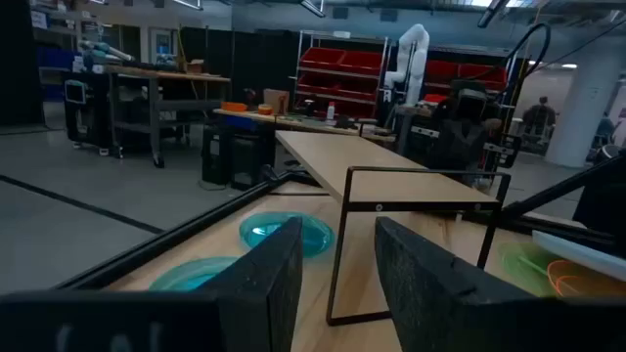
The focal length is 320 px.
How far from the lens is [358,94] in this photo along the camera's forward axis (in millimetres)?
3743

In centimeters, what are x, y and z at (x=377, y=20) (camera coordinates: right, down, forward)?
(85.0, -218.8, 432.5)

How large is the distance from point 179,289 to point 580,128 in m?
5.19

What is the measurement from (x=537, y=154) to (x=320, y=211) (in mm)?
4704

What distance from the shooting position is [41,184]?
2.61 meters

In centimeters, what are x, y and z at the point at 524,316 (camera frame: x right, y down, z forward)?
(2.9, 1.9, 4.3)

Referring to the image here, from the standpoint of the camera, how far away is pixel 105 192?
261.5cm

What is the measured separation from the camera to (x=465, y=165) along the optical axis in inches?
21.13

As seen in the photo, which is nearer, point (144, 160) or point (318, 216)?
point (318, 216)

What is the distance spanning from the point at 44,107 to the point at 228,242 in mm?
5646

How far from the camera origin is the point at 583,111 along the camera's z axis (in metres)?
4.01

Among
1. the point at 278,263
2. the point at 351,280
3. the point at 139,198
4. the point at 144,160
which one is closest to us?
the point at 278,263

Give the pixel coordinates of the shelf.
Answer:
(392, 160)

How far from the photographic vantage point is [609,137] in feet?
13.01

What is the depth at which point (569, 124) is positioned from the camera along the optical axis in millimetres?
4074

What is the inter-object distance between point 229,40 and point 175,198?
2.12m

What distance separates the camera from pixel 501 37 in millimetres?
4147

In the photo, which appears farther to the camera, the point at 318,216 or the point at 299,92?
the point at 299,92
